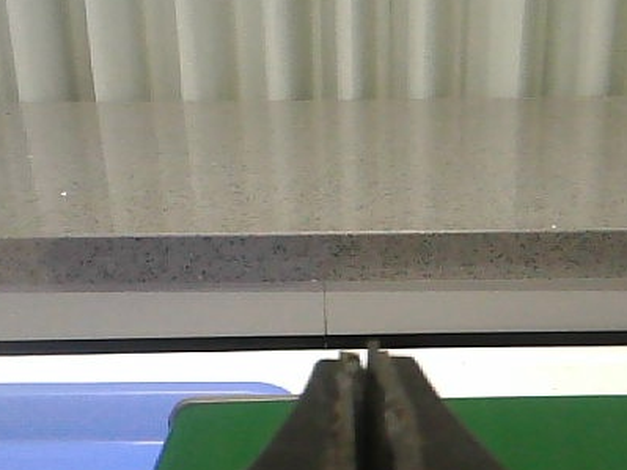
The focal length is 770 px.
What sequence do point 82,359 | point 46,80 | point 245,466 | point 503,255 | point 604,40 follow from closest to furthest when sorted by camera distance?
1. point 245,466
2. point 503,255
3. point 82,359
4. point 604,40
5. point 46,80

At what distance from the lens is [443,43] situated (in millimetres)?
1041

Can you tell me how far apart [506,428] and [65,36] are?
2.930 feet

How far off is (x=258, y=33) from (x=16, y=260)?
1.858 ft

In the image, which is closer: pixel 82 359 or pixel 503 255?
pixel 503 255

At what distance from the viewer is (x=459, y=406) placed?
1.247 feet

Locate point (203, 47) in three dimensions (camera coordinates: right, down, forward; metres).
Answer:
(-0.148, -0.253, 1.053)

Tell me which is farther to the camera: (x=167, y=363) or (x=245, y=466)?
(x=167, y=363)

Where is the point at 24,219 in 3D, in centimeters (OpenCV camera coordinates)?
(-22.3, -1.2, 61.6)

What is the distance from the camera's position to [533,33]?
1.018m

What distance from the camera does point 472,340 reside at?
0.591 m

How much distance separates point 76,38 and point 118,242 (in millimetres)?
587

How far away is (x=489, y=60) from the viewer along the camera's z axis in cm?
103.4

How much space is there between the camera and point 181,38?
104.9 cm

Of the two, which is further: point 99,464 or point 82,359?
point 82,359

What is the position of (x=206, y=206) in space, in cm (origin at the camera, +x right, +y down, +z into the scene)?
(-8.6, -2.3, 63.1)

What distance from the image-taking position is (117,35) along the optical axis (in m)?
1.056

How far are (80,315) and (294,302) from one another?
162mm

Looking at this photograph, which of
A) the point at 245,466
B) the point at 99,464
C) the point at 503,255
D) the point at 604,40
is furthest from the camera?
the point at 604,40

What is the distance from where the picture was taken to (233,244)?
0.568 meters

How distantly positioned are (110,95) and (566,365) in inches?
29.98

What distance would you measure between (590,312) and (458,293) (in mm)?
101

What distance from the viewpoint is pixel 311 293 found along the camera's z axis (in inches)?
22.91
